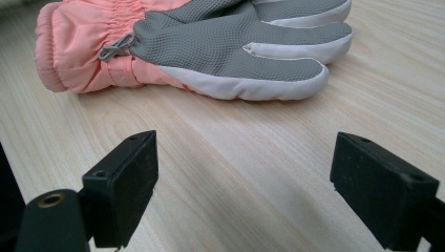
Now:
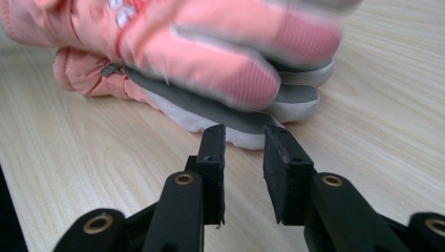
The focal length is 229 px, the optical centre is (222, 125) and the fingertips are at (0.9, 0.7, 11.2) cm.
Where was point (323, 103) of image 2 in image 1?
[340, 65]
